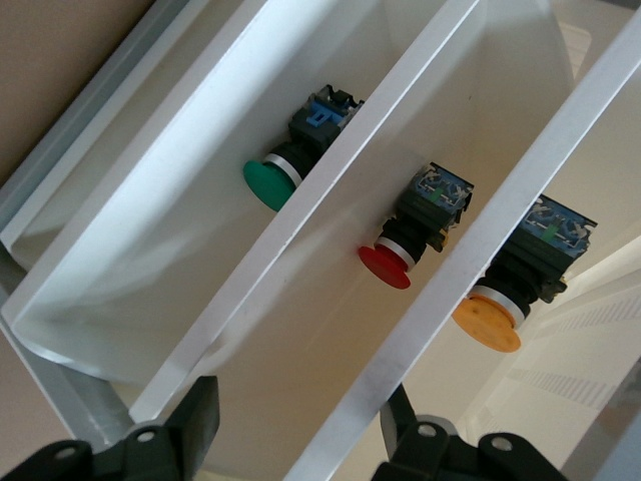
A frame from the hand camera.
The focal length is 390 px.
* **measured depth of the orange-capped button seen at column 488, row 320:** 19.2 centimeters.
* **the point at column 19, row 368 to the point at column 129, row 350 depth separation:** 9.7 centimeters.
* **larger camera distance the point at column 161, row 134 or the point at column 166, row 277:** The point at column 166, row 277.
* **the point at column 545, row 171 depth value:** 13.6 centimeters.
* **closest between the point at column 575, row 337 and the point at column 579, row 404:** The point at column 579, row 404.
